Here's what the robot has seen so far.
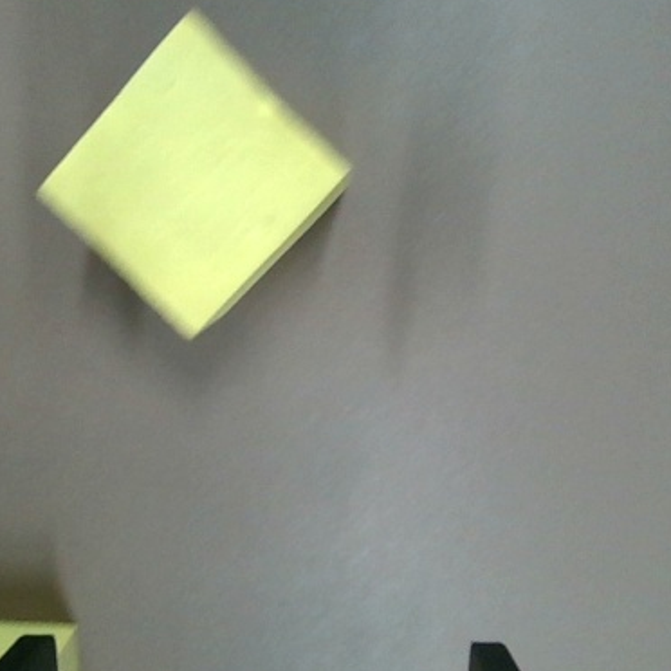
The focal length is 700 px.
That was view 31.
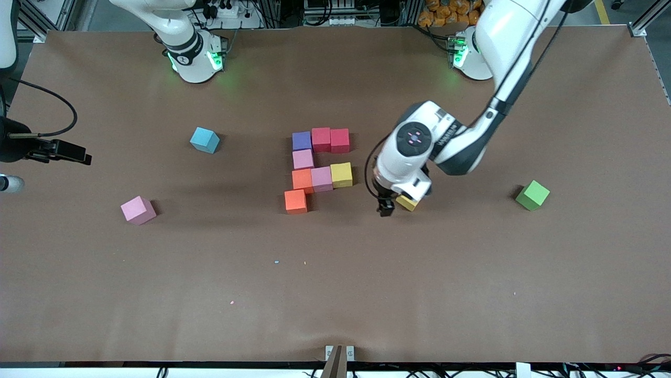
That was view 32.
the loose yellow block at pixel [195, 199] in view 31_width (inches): 2.6
